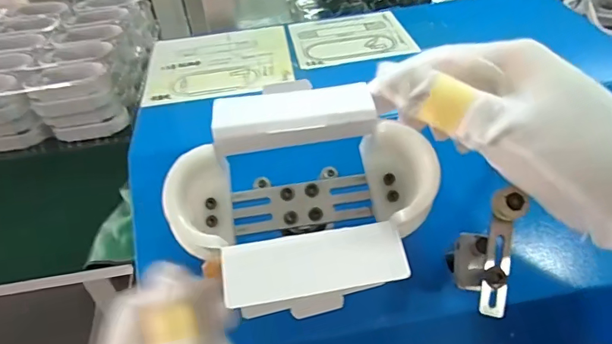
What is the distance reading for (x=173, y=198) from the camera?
21.6 centimetres

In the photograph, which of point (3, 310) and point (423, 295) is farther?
point (3, 310)

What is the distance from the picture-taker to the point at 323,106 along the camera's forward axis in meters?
0.236

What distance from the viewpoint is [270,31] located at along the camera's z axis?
17.85 inches

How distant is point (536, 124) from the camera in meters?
0.176

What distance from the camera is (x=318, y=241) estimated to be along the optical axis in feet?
0.708

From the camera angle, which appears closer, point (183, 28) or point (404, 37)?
point (404, 37)

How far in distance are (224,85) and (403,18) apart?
0.194 metres

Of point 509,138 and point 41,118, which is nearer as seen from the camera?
point 509,138

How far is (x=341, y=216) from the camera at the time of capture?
277 millimetres

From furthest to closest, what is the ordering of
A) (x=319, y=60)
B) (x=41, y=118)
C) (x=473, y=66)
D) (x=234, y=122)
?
(x=41, y=118), (x=319, y=60), (x=234, y=122), (x=473, y=66)

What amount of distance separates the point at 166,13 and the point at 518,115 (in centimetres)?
49.9

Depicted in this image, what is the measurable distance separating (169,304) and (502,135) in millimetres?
162

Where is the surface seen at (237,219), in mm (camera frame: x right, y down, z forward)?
(-41, 28, 275)

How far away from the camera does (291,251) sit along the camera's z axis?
8.41 inches

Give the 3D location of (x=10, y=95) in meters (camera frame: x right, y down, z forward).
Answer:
(-0.489, -0.127, 0.765)

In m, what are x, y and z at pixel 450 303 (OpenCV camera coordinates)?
(0.093, 0.085, 0.297)

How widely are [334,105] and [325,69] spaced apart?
0.168 m

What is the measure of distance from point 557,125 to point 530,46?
4.3 cm

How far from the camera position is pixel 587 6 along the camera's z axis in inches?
39.58

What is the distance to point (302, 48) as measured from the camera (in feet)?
1.376

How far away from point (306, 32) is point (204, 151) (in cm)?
25.7

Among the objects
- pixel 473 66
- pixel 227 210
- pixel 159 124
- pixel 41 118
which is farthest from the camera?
pixel 41 118
